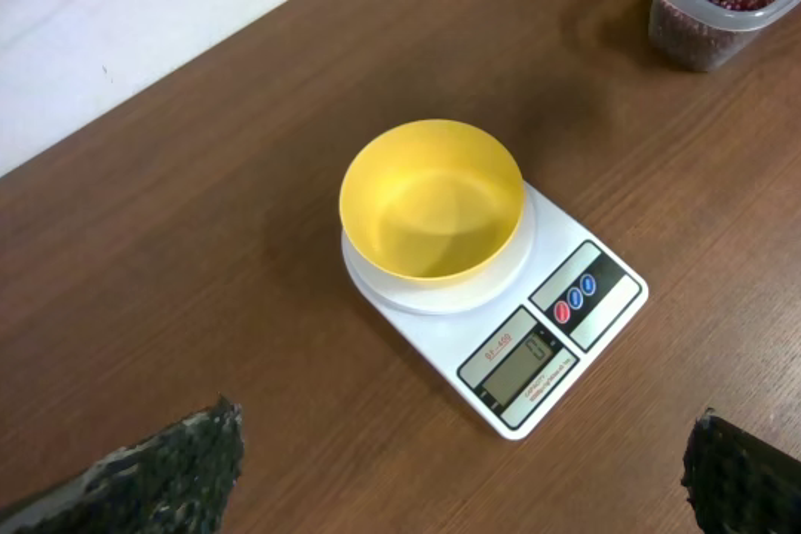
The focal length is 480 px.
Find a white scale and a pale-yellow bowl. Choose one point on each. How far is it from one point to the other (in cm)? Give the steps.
White scale: pixel (511, 331), depth ≈ 33.7 cm
Pale-yellow bowl: pixel (432, 198), depth ≈ 35.8 cm
Offset in the image plane ≈ 11.1 cm
Depth offset = 35.8 − 33.7 = 2.1 cm
Total distance = √(offset in the image plane² + depth offset²) = √(11.1² + 2.1²) = 11.3 cm
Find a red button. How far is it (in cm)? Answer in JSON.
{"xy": [561, 310], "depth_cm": 34.4}
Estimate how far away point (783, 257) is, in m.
0.377
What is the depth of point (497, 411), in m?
0.319
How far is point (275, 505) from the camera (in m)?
0.315
